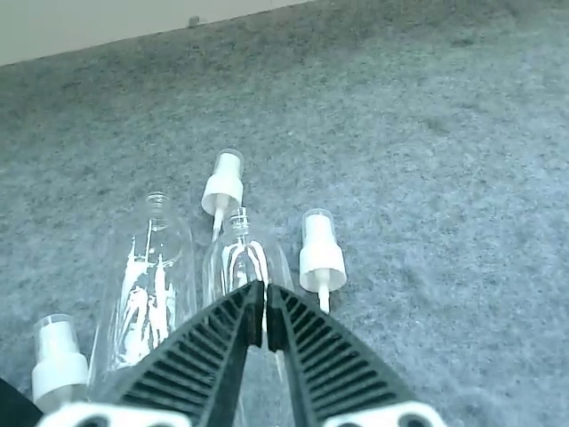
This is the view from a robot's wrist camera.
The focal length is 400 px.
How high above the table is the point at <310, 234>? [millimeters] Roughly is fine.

16 millimetres

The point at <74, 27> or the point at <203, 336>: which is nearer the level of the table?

the point at <74, 27>

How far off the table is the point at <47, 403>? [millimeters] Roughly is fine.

15 millimetres

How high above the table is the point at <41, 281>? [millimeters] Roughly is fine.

0 millimetres

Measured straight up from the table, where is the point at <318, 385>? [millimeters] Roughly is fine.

95 millimetres

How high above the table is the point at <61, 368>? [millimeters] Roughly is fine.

17 millimetres

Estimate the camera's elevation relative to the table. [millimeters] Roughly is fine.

186 millimetres

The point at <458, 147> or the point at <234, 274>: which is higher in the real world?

the point at <234, 274>

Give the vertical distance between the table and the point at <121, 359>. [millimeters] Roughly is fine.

36 millimetres

